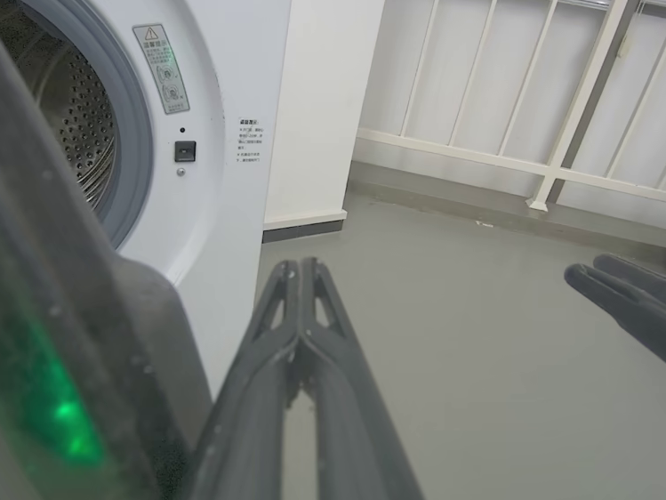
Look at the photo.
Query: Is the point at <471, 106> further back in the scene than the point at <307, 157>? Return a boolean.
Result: True
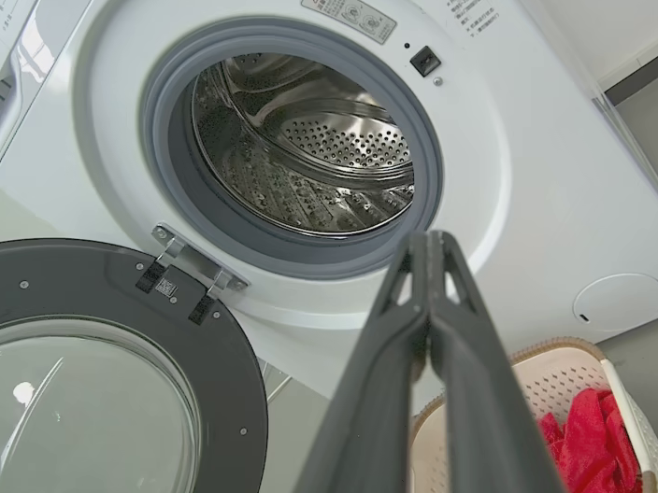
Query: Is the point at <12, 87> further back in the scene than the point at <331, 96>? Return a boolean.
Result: False
